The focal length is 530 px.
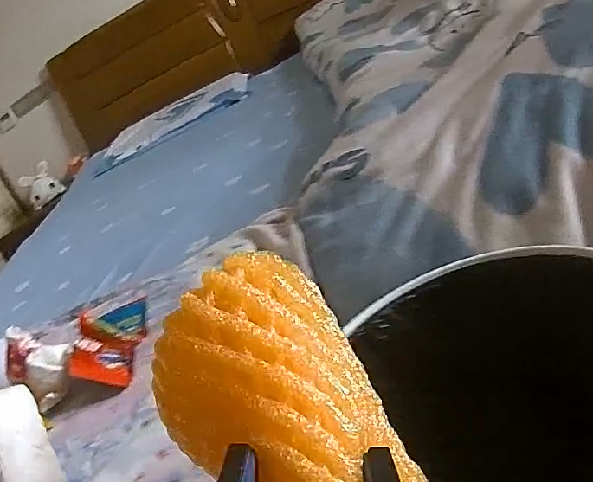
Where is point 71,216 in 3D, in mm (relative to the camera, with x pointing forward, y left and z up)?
(1585, 708, 93)

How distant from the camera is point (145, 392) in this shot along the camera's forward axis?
36.0 cm

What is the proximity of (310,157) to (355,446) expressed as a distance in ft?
2.841

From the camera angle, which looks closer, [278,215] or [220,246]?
[220,246]

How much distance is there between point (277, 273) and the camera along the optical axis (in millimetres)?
141

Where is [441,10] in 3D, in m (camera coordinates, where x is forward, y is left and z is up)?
(1.120, -0.327, 0.540)

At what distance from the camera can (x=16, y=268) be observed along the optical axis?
1368mm

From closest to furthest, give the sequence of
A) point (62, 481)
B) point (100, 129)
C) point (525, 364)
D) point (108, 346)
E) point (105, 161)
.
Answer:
1. point (62, 481)
2. point (525, 364)
3. point (108, 346)
4. point (105, 161)
5. point (100, 129)

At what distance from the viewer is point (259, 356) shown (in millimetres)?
121

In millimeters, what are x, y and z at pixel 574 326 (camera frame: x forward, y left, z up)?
(262, -152, -43)

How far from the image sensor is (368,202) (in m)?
0.418

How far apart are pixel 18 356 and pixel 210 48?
2.095m

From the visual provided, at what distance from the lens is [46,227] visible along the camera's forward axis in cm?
165.3

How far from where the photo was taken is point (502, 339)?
0.930ft

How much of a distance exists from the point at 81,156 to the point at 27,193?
35.5 cm

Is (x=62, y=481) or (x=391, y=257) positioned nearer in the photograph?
(x=62, y=481)

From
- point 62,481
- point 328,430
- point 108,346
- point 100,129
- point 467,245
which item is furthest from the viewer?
point 100,129

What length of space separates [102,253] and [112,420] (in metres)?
0.763

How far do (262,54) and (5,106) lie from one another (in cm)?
133.8

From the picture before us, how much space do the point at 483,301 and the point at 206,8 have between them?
2.235 m

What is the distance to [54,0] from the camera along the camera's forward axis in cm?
219.3

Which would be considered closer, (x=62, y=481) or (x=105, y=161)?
(x=62, y=481)

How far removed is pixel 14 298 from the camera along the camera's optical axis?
1120 mm
